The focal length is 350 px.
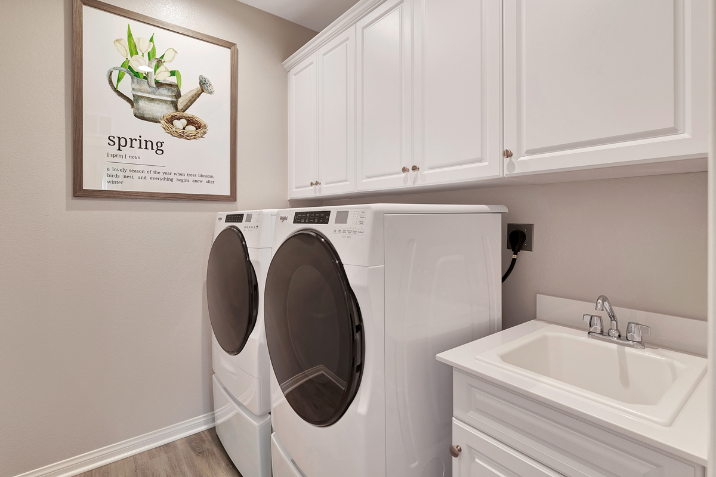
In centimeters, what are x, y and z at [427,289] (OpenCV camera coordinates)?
(23, 17, 117)

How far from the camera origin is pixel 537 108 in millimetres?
1100

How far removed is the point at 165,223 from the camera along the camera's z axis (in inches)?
81.8

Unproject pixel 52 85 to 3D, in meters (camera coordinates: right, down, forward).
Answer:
(-1.52, -0.76, 1.75)

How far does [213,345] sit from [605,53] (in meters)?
2.20

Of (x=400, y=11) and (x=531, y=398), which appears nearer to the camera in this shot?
(x=531, y=398)

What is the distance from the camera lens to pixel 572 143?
1.03m

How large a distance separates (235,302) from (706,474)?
164 cm

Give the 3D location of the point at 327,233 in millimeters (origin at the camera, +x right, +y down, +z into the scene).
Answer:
(-101, -17, 1155)

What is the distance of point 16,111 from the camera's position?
1672mm

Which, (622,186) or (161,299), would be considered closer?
(622,186)

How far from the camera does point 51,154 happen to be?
5.75 feet

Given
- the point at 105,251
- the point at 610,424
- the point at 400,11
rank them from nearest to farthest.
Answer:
the point at 610,424 < the point at 400,11 < the point at 105,251

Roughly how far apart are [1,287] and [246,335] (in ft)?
3.87

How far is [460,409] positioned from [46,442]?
2058 millimetres

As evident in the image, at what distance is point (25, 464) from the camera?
1712mm

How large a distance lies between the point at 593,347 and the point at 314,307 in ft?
3.13

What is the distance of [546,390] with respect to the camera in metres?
0.86

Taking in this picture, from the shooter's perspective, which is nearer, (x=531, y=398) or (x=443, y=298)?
(x=531, y=398)

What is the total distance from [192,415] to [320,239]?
68.3 inches

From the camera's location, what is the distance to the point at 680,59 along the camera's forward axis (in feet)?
2.73

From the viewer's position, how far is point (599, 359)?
1180 mm

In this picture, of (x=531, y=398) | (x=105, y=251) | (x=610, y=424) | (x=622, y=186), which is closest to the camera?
(x=610, y=424)
